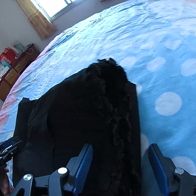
what is distance of the black pants @ (94, 120) to the camera
Use centimeters. Answer: Around 12.4 centimeters
Could you work out the distance between the black pants @ (94, 120) and the surface at (156, 26), in centimeters? Answer: Around 30.2 centimeters
i need the depth for the surface at (178, 153)
Use centimeters. Answer: Around 8.1 centimeters
Distance from the surface at (35, 55) to the surface at (182, 57), in centimeters? Answer: Around 270.1 centimeters
Please report the distance between the lens and the surface at (182, 57). Use centimeters. Answer: Around 13.9 centimeters
How far off is the surface at (156, 26) from whoever took this picture, in centimeters? Answer: Around 26.8 centimeters
